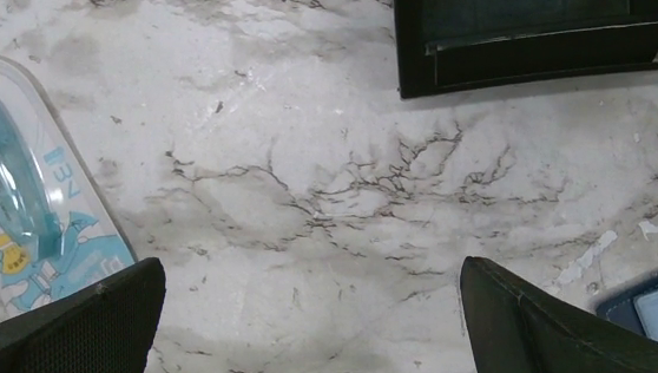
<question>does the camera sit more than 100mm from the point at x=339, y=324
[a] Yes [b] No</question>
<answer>[a] Yes</answer>
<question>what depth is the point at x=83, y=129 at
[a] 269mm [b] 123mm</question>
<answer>[a] 269mm</answer>
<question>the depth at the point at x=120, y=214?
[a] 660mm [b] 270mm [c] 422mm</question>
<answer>[b] 270mm</answer>
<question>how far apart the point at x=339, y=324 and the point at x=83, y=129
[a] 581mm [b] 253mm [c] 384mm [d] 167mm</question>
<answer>[d] 167mm</answer>
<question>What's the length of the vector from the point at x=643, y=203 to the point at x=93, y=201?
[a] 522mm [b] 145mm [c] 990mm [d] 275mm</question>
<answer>[d] 275mm</answer>
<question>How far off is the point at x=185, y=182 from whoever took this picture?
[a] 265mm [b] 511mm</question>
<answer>[a] 265mm</answer>
